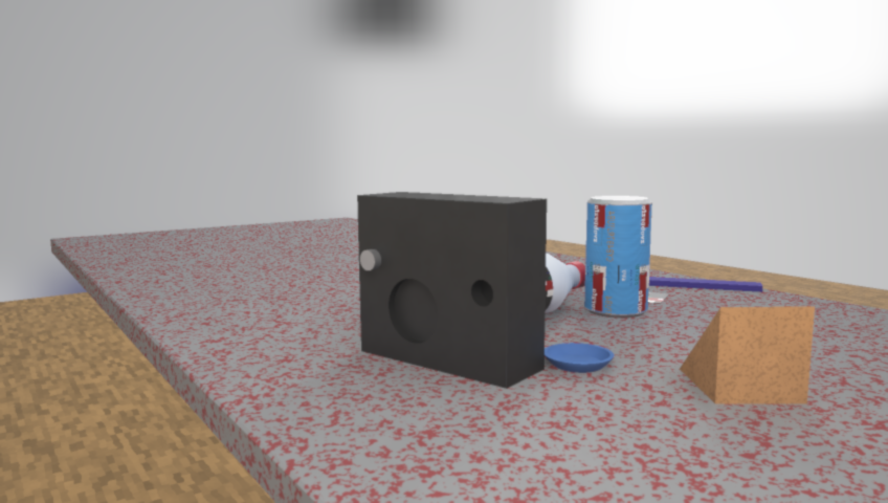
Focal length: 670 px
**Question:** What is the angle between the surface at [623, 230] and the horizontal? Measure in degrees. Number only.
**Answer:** 90

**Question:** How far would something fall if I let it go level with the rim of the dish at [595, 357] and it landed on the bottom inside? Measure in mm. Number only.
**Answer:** 8

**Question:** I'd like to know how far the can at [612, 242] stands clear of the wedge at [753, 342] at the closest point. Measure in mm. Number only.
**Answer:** 158

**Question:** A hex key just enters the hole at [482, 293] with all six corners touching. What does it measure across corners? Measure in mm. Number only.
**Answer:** 20

